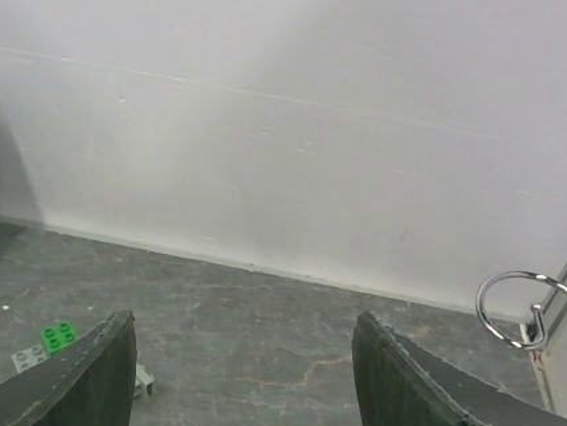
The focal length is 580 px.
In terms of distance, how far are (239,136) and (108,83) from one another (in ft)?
0.55

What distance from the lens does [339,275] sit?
30.79 inches

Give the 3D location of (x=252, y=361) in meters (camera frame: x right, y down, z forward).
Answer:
(-0.035, 0.170, 0.648)

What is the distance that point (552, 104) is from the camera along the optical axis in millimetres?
632

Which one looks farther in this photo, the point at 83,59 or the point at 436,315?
the point at 436,315

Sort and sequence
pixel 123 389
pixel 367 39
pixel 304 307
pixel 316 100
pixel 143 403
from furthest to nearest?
pixel 304 307, pixel 316 100, pixel 367 39, pixel 143 403, pixel 123 389

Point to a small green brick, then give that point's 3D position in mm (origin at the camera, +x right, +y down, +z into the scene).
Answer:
[56, 334], at (-229, 122, 561)

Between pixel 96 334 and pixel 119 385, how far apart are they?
13 mm

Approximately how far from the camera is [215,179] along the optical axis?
73.8 cm

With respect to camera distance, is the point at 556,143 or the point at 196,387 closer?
the point at 196,387

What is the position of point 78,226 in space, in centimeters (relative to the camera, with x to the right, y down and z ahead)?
(-29.0, 1.9, 79.8)

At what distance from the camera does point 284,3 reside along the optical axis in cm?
61.2

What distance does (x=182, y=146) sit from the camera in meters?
0.72

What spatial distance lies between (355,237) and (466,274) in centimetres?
15.5

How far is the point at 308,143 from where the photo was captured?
2.280 ft

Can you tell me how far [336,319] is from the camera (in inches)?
28.37

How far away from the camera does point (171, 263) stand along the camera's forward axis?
763mm
